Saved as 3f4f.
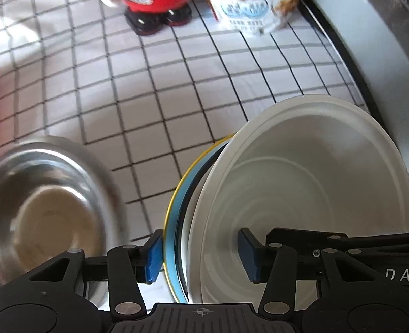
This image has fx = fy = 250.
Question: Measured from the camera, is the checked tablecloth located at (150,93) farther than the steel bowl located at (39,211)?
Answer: Yep

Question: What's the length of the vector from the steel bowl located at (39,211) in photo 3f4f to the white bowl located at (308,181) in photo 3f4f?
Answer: Approximately 0.264 m

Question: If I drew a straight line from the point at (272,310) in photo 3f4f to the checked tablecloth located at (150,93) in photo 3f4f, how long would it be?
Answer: Approximately 0.277 m

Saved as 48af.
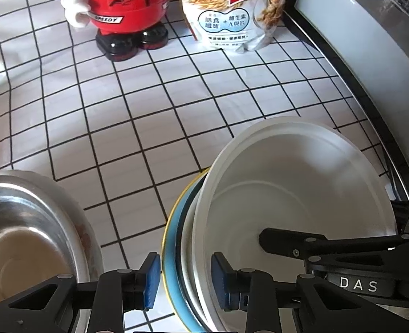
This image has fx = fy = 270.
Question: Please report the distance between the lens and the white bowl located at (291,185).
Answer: Approximately 0.193 m

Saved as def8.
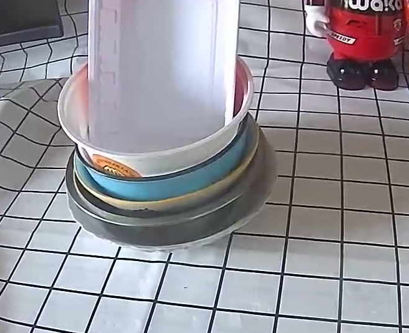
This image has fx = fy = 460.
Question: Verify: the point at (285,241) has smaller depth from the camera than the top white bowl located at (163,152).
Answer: Nope

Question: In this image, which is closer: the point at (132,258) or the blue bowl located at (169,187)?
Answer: The blue bowl located at (169,187)

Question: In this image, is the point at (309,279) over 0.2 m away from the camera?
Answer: Yep

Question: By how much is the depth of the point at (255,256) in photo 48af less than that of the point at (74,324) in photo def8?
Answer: 0.163 m

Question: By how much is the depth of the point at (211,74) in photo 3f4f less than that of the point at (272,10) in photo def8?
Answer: 0.308 m

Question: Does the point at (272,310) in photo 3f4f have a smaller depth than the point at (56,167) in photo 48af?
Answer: Yep

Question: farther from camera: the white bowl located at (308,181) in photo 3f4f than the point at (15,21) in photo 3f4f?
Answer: Nope

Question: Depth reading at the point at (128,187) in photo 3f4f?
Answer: Approximately 0.262 m

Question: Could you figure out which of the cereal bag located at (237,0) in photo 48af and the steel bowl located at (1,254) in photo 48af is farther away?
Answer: The cereal bag

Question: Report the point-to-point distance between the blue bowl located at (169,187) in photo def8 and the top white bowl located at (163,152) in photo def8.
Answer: Approximately 0.031 m

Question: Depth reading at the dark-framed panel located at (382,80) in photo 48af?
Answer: Approximately 0.274 m

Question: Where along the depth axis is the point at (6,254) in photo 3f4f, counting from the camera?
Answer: Approximately 0.203 m

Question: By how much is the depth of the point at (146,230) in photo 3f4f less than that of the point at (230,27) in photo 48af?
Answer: 0.042 m

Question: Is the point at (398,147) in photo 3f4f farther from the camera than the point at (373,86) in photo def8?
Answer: Nope

